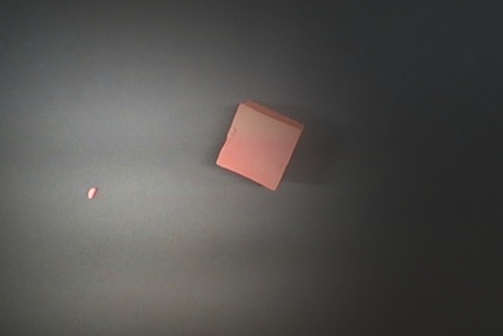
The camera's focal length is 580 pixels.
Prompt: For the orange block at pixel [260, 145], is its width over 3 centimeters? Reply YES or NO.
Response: YES

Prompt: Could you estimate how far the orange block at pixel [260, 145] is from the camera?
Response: 52.0 centimeters

